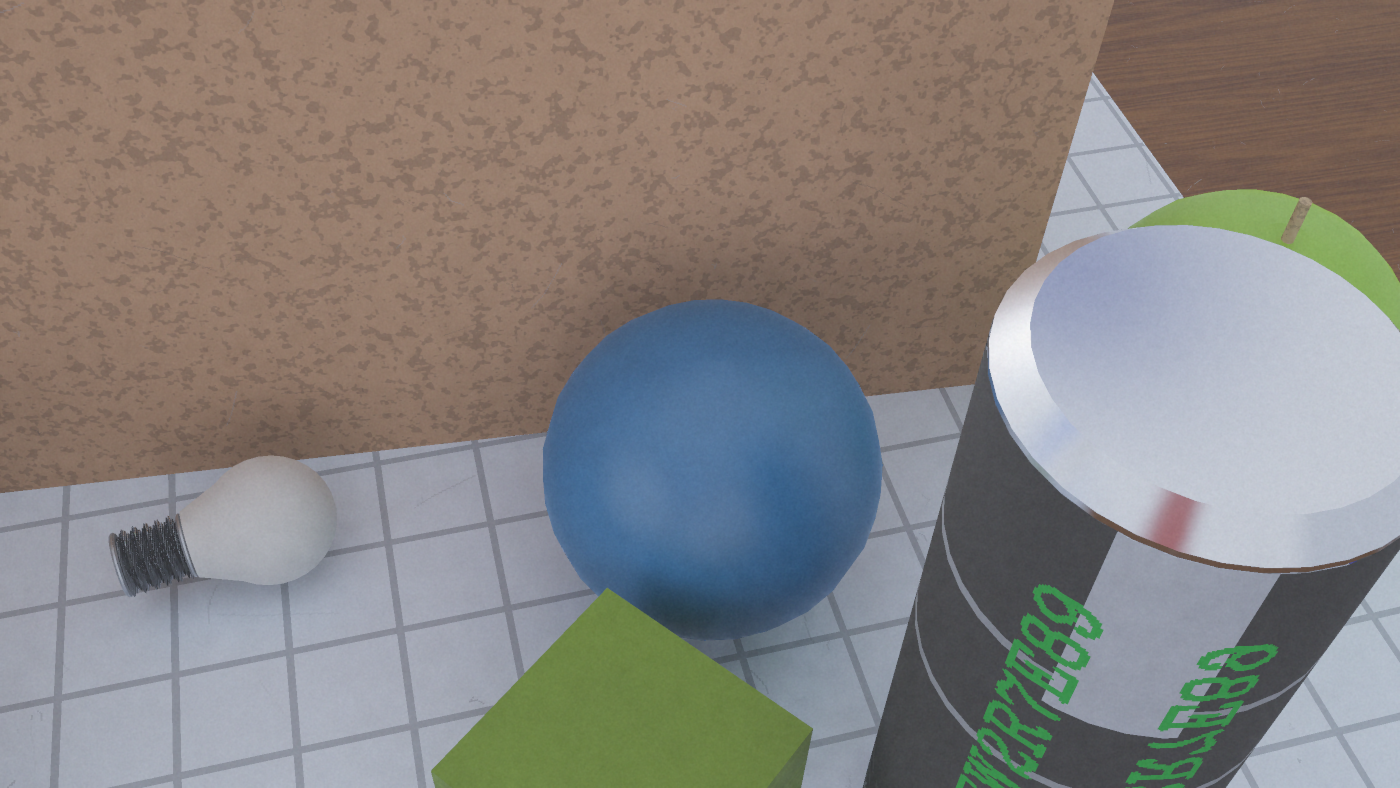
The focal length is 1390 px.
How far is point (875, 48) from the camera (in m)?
0.255
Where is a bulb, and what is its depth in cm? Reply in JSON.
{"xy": [235, 530], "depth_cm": 27.4}
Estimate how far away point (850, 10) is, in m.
0.248
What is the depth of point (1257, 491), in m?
0.147
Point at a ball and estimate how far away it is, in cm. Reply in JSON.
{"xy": [713, 468], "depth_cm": 24.1}
